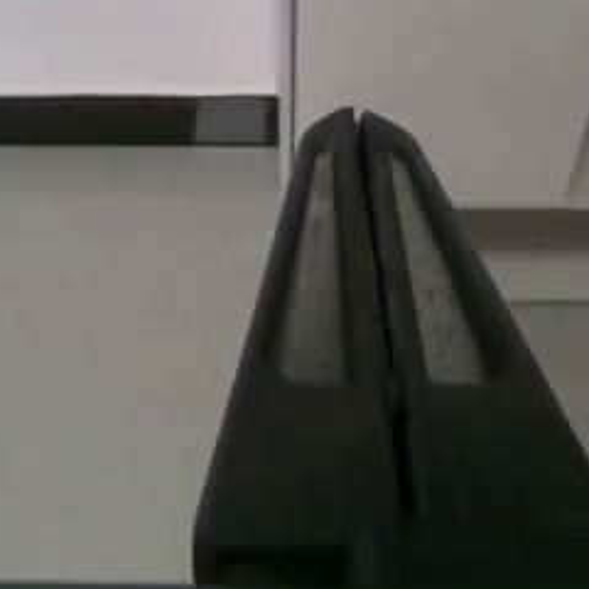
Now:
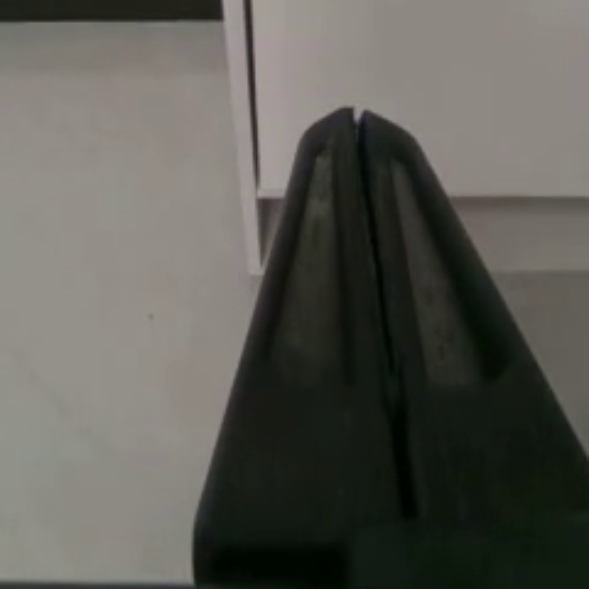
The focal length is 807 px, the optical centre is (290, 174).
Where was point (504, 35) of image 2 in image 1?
[448, 59]
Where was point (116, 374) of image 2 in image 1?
[178, 368]
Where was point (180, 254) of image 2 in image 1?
[228, 290]
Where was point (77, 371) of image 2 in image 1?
[148, 367]
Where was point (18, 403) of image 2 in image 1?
[101, 388]
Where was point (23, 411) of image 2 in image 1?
[105, 392]
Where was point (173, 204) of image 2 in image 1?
[222, 259]
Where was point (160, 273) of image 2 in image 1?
[213, 303]
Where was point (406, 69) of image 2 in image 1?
[390, 87]
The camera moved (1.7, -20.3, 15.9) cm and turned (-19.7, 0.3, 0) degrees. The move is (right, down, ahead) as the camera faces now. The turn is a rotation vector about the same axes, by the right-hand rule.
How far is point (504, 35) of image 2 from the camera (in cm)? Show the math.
In image 1: (448, 59)
Lens distortion: small
Corrected for the turn = (448, 59) rotated by (19.7, -0.3, 0) degrees = (462, -251)
Disparity in y = -251 - 35 = -286 px
Pixels from centre = -251 - 174 = -425 px
Depth = (focal length * move down - pixels from centre * move ahead) / disparity = (807 * (-20.3) - (-425) * 15.9) / (-286) = (-16382.1 - (-6757.5)) / (-286) = -9624.6 / (-286) = 33.7 cm
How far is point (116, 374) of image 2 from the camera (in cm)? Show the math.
In image 1: (178, 368)
Lens distortion: small
Corrected for the turn = (178, 368) rotated by (19.7, -0.3, 0) degrees = (176, 87)
Disparity in y = 87 - 374 = -287 px
Pixels from centre = 87 - 174 = -87 px
Depth = (focal length * move down - pixels from centre * move ahead) / disparity = (807 * (-20.3) - (-87) * 15.9) / (-287) = (-16382.1 - (-1383.3)) / (-287) = -14998.8 / (-287) = 52.3 cm
